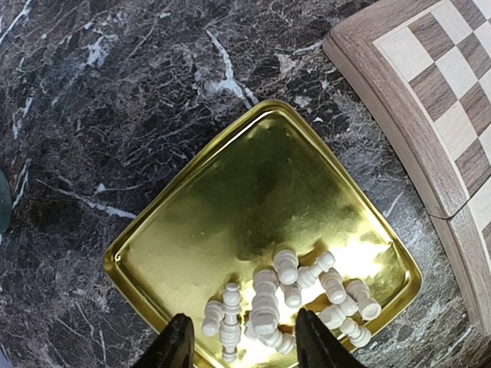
Please report the up or down distance, in the wrist camera image, between the gripper's pointing line and the corner square near x=426, y=28. Use a full sentence.

The vertical component of the corner square near x=426, y=28's offset from the gripper axis, in the wrist image, is 13.3cm up.

Is the gold tray near x=266, y=187 on the gripper's line, within 4cm? (Y/N)

Y.

Estimate how much forward motion is left before the fingertips draw even with the gold tray near x=266, y=187. Use a full sentence.

For the fingertips to be even with the gold tray near x=266, y=187, the arm must advance 8.9cm.

What side-to-side motion aligns the claw with the pawn near x=308, y=274? Use a full sentence.

The left/right displacement of the pawn near x=308, y=274 relative to the tool tip is 4.0cm to the right.

Is the corner square near x=426, y=28 on the left or right of the gripper as seen in the photo? Use a full sentence.

To center on the corner square near x=426, y=28, the arm must translate right.

